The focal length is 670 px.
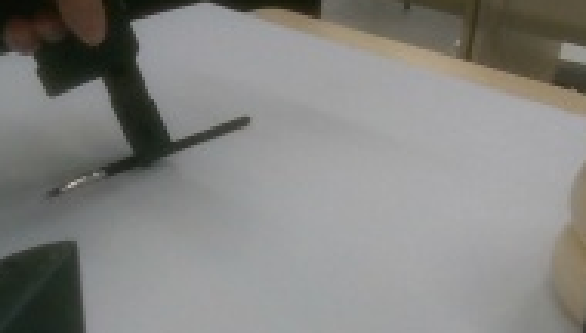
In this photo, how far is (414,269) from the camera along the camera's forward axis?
32.5 centimetres

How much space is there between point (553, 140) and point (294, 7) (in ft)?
3.76

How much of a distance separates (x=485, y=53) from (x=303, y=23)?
45.85 inches

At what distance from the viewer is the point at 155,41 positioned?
60.6 cm

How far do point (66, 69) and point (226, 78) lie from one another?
19.6 cm

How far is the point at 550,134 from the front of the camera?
46.2cm

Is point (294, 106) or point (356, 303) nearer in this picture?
point (356, 303)

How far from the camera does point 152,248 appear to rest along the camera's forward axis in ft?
1.10

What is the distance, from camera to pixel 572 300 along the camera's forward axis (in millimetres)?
288

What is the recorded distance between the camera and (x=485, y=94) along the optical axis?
0.52m

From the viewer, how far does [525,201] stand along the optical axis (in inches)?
15.12

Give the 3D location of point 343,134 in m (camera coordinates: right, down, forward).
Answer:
(0.034, -0.021, 0.456)

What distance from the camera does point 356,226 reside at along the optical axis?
0.36 m

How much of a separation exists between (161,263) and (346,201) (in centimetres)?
11.3

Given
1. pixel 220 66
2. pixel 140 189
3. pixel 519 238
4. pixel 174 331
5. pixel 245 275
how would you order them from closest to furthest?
1. pixel 174 331
2. pixel 245 275
3. pixel 519 238
4. pixel 140 189
5. pixel 220 66

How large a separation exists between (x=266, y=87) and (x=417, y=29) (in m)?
2.11

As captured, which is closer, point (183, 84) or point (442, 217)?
point (442, 217)

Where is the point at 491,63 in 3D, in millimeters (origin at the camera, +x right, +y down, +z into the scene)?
(511, -263, 1780)

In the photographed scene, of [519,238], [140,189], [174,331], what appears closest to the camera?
[174,331]

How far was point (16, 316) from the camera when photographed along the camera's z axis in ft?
0.23

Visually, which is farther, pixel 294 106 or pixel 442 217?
pixel 294 106

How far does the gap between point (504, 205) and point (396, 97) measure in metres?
0.15

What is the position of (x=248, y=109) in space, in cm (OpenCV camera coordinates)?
(-3.2, -4.0, 48.6)
